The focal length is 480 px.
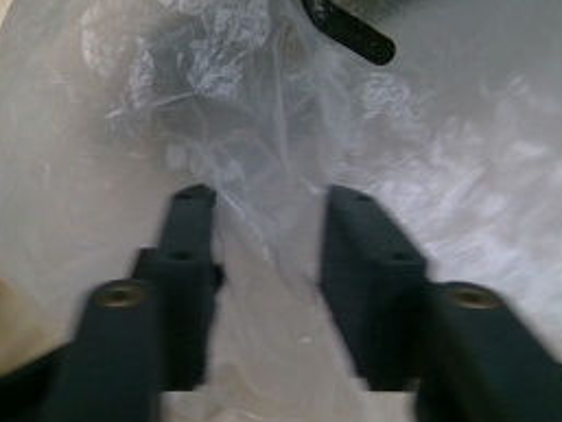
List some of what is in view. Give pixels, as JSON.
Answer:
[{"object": "bag", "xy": [254, 136]}]

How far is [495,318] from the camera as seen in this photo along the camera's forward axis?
0.070 meters

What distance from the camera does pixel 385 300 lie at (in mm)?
80

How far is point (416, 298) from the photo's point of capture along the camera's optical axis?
0.081 m

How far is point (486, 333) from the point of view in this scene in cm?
6.7

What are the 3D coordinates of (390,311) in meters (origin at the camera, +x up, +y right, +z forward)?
(-0.017, 0.018, 0.080)

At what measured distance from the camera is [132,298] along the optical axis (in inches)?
2.75

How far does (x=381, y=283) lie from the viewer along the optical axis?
0.262ft

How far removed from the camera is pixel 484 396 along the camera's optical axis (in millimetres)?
57

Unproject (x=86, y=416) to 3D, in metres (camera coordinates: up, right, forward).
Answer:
(-0.022, -0.021, 0.049)

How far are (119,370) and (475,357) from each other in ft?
0.146

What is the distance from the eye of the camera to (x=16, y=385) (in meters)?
0.059
